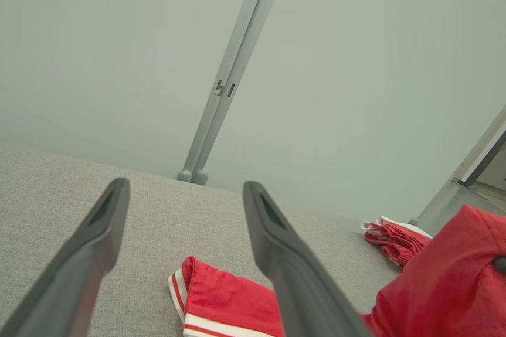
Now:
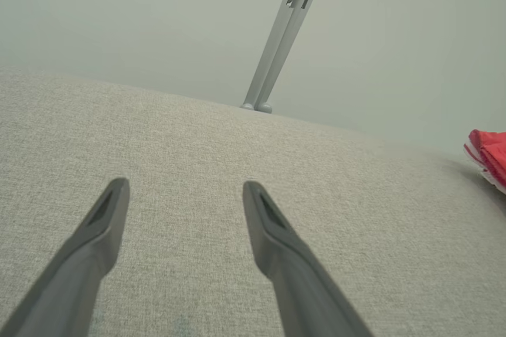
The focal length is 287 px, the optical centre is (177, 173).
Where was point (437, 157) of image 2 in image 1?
[328, 222]
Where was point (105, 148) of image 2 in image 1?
[38, 218]
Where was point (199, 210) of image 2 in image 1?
[111, 271]
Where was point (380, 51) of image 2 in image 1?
[293, 131]
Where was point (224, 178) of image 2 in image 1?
[137, 244]
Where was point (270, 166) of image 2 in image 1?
[179, 233]
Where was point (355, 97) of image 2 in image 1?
[277, 167]
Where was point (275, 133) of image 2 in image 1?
[191, 203]
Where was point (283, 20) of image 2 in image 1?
[212, 105]
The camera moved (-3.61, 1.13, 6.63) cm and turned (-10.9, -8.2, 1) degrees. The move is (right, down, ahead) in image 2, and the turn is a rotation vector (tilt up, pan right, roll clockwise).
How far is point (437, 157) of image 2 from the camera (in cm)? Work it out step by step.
Same point in image 1: (328, 222)
Lens distortion: too large to triangulate
Depth ≈ 39.5 cm
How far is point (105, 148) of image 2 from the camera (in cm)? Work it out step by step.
Same point in image 1: (38, 218)
Lens distortion: small
Without the rotation = (38, 218) rotated by (10.9, 8.2, -1) degrees = (87, 164)
Shift in x = 87 - 105 = -18 px
Pixels from centre = 87 - 177 = -90 px
Depth = (focal length * move right - pixels from centre * move ahead) / shift = (287 * (-3.61) - (-90) * 6.63) / (-18) = (-1036.07 - (-596.7)) / (-18) = -439.37 / (-18) = 24.4 cm
